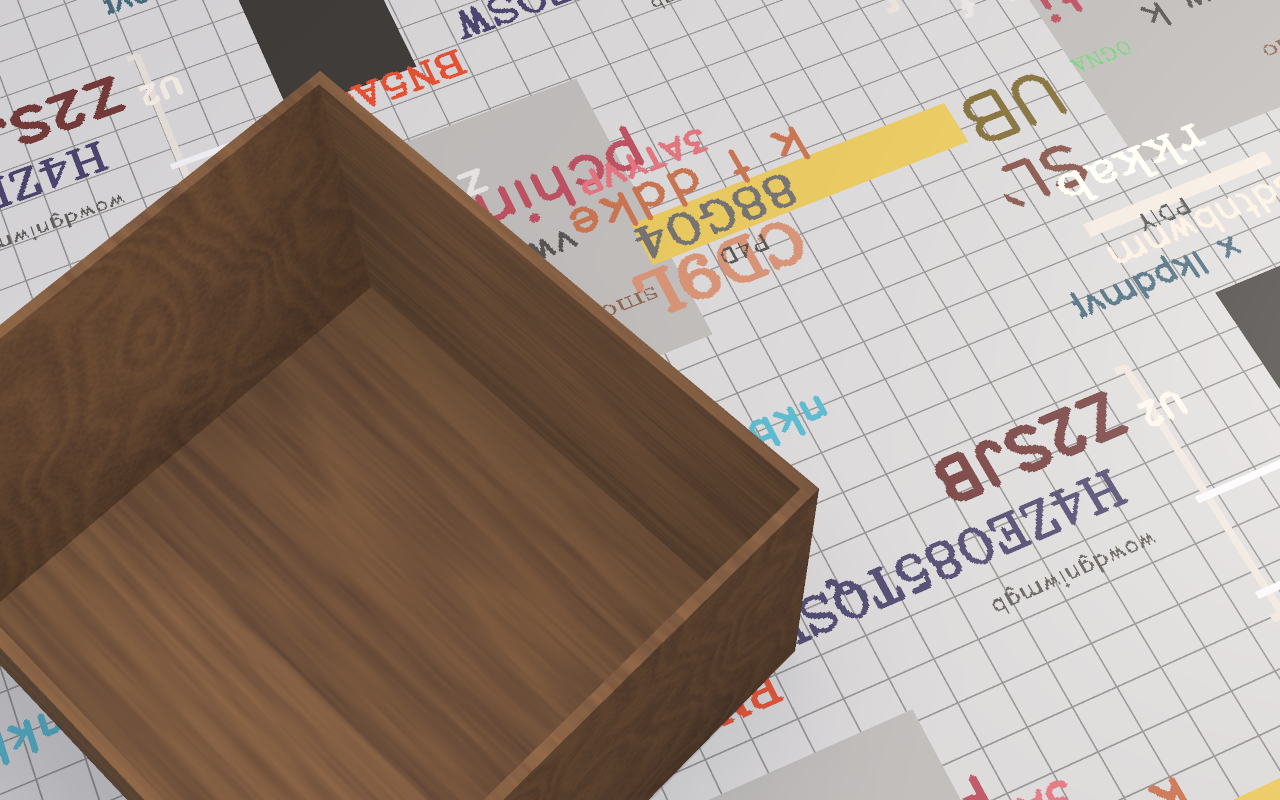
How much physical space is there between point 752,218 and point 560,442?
78 millimetres

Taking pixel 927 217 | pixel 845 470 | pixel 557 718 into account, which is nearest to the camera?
pixel 557 718

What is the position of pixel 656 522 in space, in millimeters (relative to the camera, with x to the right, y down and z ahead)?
(4, 26, 444)

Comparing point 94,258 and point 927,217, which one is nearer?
point 94,258

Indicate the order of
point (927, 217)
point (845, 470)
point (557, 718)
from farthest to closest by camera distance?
1. point (927, 217)
2. point (845, 470)
3. point (557, 718)

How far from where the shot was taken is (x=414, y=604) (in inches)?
17.51

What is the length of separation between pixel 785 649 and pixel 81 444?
0.505 ft

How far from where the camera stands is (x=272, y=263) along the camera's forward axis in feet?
1.45

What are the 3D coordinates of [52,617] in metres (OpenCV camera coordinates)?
(-0.127, 0.047, 0.445)

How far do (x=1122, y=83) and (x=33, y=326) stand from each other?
0.27 metres

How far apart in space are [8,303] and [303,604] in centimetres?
10.9

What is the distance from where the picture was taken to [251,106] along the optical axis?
1.673ft

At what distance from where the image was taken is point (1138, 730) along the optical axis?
43.3 centimetres

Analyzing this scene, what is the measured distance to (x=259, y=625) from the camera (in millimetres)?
443

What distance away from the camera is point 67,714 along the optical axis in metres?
0.35

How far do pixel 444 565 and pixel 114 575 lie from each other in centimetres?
7.2

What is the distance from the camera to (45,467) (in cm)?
42.6

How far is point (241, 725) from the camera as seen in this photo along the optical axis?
1.420 feet

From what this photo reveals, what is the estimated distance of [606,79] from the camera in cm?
51.2

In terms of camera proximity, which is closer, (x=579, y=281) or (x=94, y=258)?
(x=94, y=258)

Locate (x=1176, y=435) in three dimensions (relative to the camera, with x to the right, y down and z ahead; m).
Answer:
(0.121, 0.008, 0.464)

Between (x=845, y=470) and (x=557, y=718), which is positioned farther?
(x=845, y=470)

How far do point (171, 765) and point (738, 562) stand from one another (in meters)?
0.14
